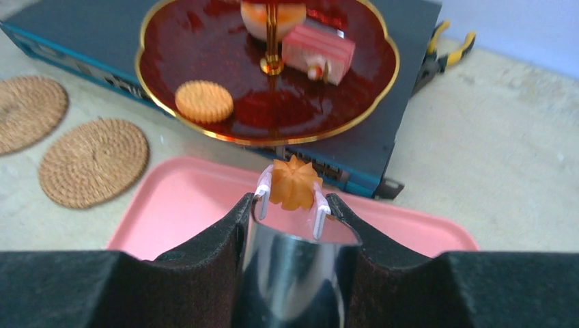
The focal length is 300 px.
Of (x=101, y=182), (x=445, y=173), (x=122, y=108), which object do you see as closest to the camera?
(x=101, y=182)

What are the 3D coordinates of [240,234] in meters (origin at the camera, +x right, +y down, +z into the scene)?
(-0.018, 0.021, 0.097)

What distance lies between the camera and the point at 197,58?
0.29 meters

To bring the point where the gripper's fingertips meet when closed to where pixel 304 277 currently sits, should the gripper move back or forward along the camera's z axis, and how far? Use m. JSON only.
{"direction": "back", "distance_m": 0.066}

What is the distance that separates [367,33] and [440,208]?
187mm

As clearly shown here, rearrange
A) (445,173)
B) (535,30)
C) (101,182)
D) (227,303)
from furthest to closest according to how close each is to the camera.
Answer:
(535,30), (445,173), (101,182), (227,303)

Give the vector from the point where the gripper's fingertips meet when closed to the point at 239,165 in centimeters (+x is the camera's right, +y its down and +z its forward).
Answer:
(-5.4, -1.9, 14.8)

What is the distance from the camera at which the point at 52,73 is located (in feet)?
1.14

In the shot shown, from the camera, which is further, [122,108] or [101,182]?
[122,108]

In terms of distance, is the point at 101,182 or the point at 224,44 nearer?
the point at 101,182

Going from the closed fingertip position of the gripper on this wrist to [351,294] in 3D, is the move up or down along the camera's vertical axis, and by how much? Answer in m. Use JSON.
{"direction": "down", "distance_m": 0.019}

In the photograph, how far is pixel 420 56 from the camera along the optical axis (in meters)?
0.33

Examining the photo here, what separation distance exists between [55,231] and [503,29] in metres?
0.57

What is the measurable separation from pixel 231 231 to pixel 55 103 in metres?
0.34

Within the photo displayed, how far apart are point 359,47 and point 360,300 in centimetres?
28.1

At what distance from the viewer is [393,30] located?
0.35m

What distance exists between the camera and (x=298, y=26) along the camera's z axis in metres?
0.29

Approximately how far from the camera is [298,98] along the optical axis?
28.3cm

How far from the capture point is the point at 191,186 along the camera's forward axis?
0.920 feet

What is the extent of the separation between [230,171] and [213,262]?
8.77 inches

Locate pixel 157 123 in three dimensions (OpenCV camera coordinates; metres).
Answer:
(-0.149, -0.049, 0.318)

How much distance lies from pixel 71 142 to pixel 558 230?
484mm

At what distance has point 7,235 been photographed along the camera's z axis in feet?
0.83

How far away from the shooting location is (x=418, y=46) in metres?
0.34

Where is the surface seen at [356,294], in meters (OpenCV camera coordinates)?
(0.015, 0.032, 0.075)

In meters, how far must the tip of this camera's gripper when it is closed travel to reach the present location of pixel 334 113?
0.13
